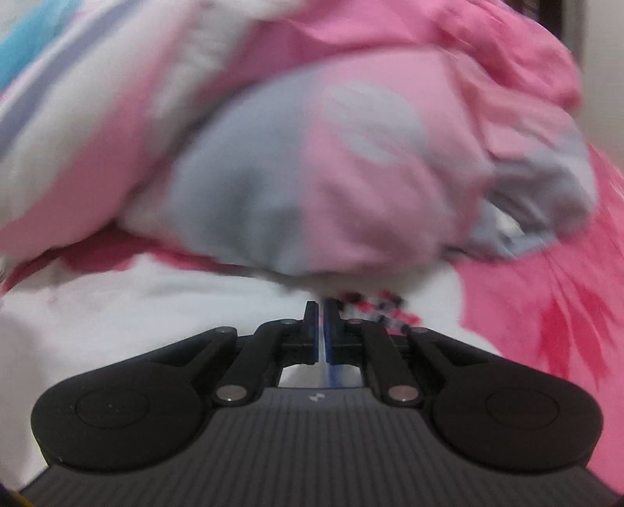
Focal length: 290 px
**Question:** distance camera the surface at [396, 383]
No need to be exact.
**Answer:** 0.06m

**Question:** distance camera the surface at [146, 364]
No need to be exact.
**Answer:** 0.06m

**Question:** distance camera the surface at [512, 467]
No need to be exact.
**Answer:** 0.03m

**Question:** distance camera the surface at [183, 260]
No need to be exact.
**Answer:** 0.18m

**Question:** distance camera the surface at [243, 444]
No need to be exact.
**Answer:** 0.04m

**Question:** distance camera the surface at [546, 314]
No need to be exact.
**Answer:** 0.15m

